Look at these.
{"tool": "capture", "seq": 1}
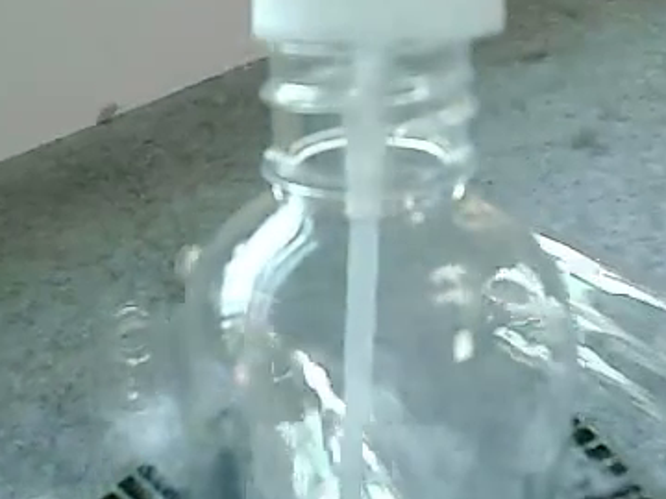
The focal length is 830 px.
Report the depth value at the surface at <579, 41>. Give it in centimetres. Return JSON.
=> {"answer_cm": 51}
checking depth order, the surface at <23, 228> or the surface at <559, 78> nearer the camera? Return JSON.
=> {"answer": "surface at <23, 228>"}
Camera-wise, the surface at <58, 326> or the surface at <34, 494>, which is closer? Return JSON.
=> {"answer": "surface at <34, 494>"}
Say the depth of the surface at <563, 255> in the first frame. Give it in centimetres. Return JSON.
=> {"answer_cm": 34}
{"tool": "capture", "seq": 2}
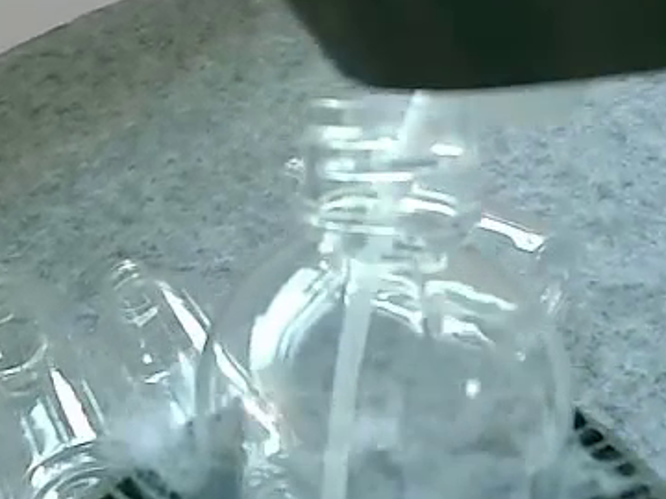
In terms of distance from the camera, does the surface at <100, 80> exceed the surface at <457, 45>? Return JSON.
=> {"answer": true}
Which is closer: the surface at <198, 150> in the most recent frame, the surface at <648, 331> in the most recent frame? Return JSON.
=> {"answer": "surface at <648, 331> in the most recent frame"}
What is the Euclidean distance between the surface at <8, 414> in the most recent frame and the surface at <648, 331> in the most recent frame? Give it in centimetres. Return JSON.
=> {"answer_cm": 21}
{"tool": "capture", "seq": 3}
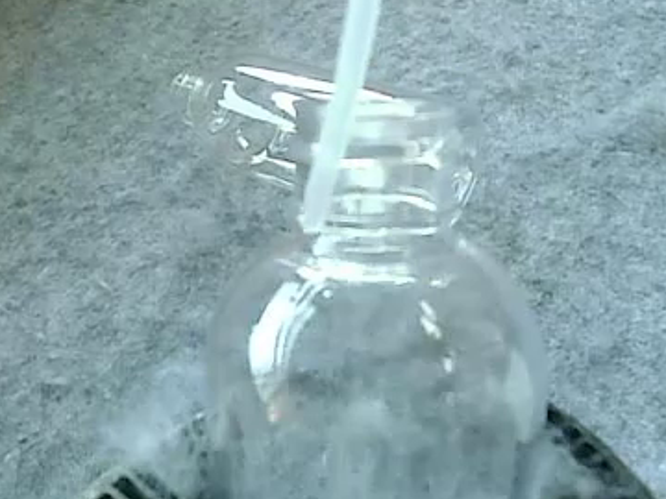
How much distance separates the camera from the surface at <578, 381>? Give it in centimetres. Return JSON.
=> {"answer_cm": 22}
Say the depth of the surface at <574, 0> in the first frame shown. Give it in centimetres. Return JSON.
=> {"answer_cm": 56}
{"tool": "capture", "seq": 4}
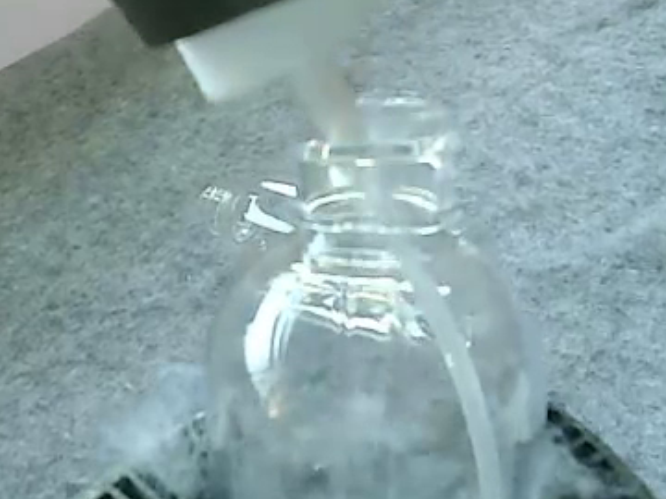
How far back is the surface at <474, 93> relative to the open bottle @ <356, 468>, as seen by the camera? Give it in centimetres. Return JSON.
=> {"answer_cm": 27}
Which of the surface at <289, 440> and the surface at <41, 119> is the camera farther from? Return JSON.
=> {"answer": "surface at <41, 119>"}
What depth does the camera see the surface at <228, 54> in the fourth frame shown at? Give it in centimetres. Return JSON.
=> {"answer_cm": 8}
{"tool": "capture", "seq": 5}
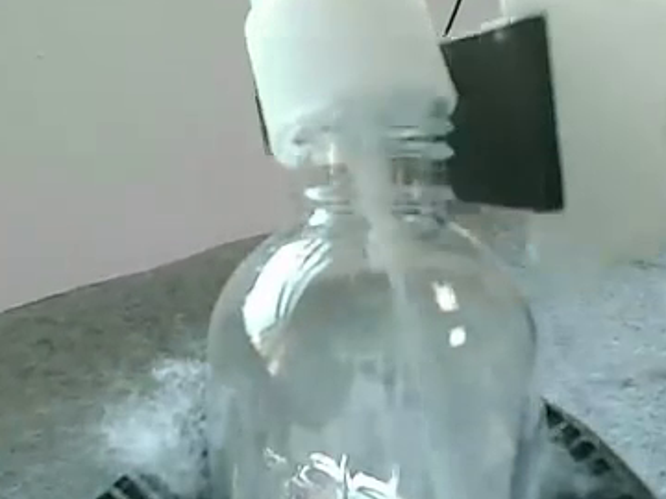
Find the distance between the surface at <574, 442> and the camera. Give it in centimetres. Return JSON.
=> {"answer_cm": 11}
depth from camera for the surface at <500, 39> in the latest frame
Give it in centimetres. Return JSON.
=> {"answer_cm": 11}
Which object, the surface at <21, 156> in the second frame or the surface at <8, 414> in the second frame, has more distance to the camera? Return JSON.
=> {"answer": "surface at <21, 156> in the second frame"}
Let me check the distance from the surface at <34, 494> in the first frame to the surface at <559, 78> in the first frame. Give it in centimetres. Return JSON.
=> {"answer_cm": 35}
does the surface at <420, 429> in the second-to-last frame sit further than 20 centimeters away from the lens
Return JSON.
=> {"answer": false}
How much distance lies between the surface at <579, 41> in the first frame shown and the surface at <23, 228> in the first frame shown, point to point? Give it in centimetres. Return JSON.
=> {"answer_cm": 34}
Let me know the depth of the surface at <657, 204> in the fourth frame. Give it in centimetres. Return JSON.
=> {"answer_cm": 31}
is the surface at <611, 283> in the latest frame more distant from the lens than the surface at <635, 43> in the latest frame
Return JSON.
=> {"answer": true}
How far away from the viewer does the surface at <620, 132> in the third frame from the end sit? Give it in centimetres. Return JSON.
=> {"answer_cm": 28}
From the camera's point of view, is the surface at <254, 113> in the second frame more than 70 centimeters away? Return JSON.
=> {"answer": false}
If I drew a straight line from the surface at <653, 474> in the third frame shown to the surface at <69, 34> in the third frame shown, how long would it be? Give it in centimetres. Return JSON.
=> {"answer_cm": 31}
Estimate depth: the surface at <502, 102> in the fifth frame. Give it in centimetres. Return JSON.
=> {"answer_cm": 11}
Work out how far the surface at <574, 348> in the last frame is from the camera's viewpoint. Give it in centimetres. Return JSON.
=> {"answer_cm": 49}
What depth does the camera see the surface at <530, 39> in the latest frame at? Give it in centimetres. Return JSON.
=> {"answer_cm": 10}
